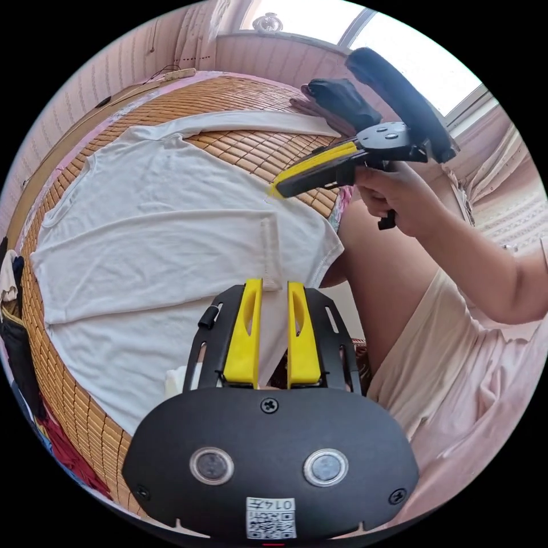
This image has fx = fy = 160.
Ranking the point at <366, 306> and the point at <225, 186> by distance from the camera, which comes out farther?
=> The point at <366, 306>.
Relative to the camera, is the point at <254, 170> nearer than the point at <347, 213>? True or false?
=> True.
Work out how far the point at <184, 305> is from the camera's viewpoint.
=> ~19.2 centimeters.
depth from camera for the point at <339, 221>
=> ~33.1 centimeters.
